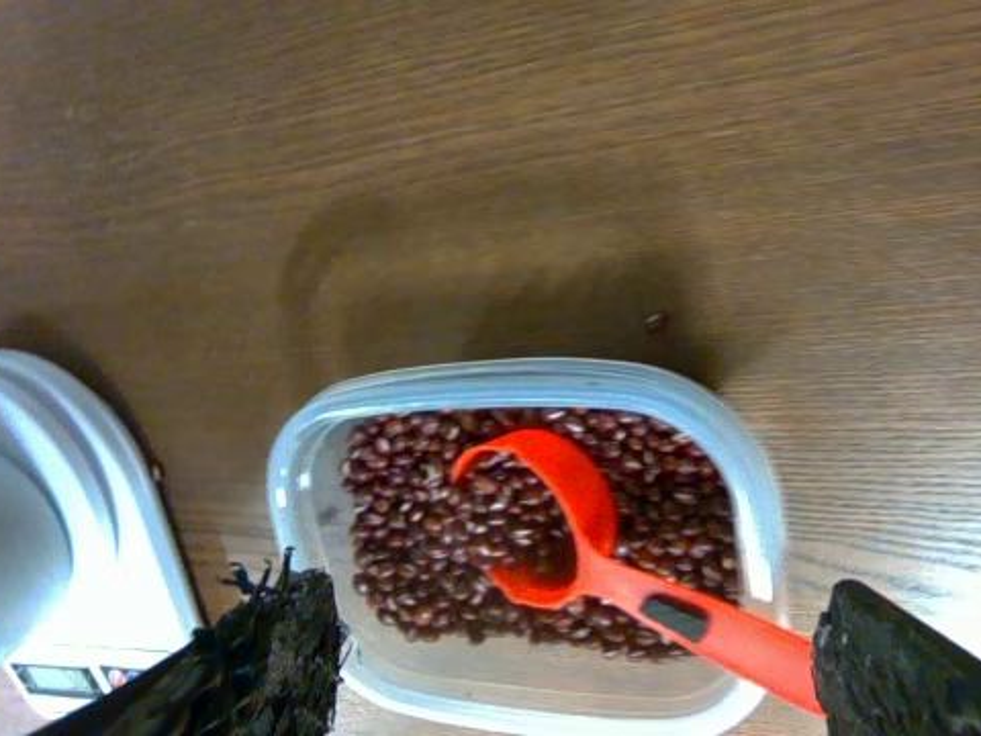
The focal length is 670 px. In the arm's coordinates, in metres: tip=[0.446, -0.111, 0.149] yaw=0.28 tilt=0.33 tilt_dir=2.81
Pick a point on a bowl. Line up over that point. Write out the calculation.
Bowl: at (507, 685)
Where the gripper would land: (674, 428)
Error right in the picture ≈ -0.056 m
Error up in the picture ≈ -0.103 m
Picture right, in the arm's axes = (cos(yaw), sin(yaw)) = (cos(0.28), sin(0.28)) = (0.961, 0.276)
Picture up, in the arm's axes = (-sin(yaw), cos(yaw)) = (-0.276, 0.961)
Move = error right × picture right + error up × picture up = -0.056 × (0.961, 0.276) + (-0.103) × (-0.276, 0.961) = (-0.025, -0.114) m
Target = tip + move = (0.446, -0.111) + (-0.025, -0.114) = (0.421, -0.225) m
Distance to move = √((-0.025)² + (-0.114)²) = 0.117 m
Lined up before moving (within 0.02 m)? 0.117 ≥ 0.02, so no
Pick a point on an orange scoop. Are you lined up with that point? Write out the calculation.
Orange scoop: at (759, 651)
Where the gripper would land: (674, 428)
Error right in the picture ≈ 0.024 m
Error up in the picture ≈ -0.057 m
Picture right, in the arm's axes = (cos(yaw), sin(yaw)) = (cos(0.28), sin(0.28)) = (0.961, 0.276)
Picture up, in the arm's axes = (-sin(yaw), cos(yaw)) = (-0.276, 0.961)
Move = error right × picture right + error up × picture up = 0.024 × (0.961, 0.276) + (-0.057) × (-0.276, 0.961) = (0.039, -0.048) m
Target = tip + move = (0.446, -0.111) + (0.039, -0.048) = (0.485, -0.159) m
Distance to move = √(0.039² + (-0.048)²) = 0.062 m
Lined up (within 0.02 m)? 0.062 ≥ 0.02, so no
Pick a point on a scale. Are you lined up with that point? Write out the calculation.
Scale: at (17, 407)
Where the gripper would land: (674, 428)
Error right in the picture ≈ -0.306 m
Error up in the picture ≈ -0.034 m (as if seen from straight overhead; perspective puts the point's pixel above the landing spot)
Picture right, in the arm's axes = (cos(yaw), sin(yaw)) = (cos(0.28), sin(0.28)) = (0.961, 0.276)
Picture up, in the arm's axes = (-sin(yaw), cos(yaw)) = (-0.276, 0.961)
Move = error right × picture right + error up × picture up = -0.306 × (0.961, 0.276) + (-0.034) × (-0.276, 0.961) = (-0.285, -0.117) m
Target = tip + move = (0.446, -0.111) + (-0.285, -0.117) = (0.161, -0.228) m
Distance to move = √((-0.285)² + (-0.117)²) = 0.308 m
Lined up (within 0.02 m)? 0.308 ≥ 0.02, so no
